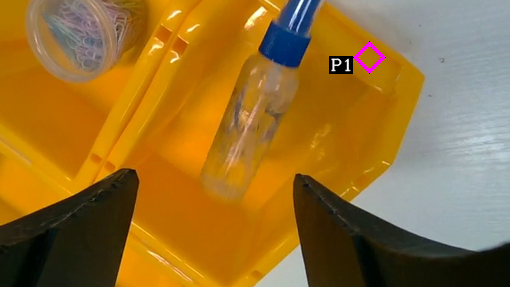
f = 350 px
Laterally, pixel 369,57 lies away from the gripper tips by 82 millimeters right.
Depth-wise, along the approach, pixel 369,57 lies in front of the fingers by 71 millimeters.
